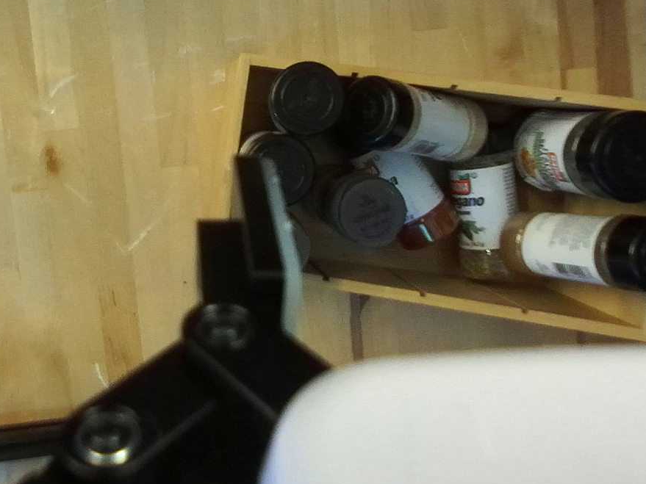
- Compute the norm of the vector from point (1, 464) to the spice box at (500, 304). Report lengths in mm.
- ~376 millimeters
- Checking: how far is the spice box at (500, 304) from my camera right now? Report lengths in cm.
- ~52.7 centimeters
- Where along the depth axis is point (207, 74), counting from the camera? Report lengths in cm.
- ~55.9 centimeters
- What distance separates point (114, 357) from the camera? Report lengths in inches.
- ~22.7 inches
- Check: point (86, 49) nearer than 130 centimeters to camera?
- yes
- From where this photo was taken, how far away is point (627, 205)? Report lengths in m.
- ~0.529 meters
